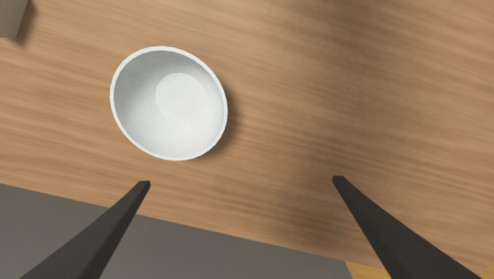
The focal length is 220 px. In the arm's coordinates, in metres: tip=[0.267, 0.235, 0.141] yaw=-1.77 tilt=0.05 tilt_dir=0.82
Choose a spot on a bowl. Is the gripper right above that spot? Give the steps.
Bowl: pixel (168, 103)
Spot straight below the gripper: (246, 114)
Error right in the image ≈ -0.080 m
Error up in the image ≈ 0.014 m
Image right, in the arm's axes = (cos(yaw), sin(yaw)) = (cos(-1.77), sin(-1.77)) = (-0.198, -0.980)
Image up, in the arm's axes = (-sin(yaw), cos(yaw)) = (0.980, -0.198)
Move = error right × image right + error up × image up = -0.080 × (-0.198, -0.980) + 0.014 × (0.980, -0.198) = (0.030, 0.076) m
Goal = tip + move = (0.267, 0.235) + (0.030, 0.076) = (0.297, 0.311) m
Distance to move = √(0.030² + 0.076²) = 0.082 m
Lined up (within 0.02 m)? 0.082 ≥ 0.02, so no
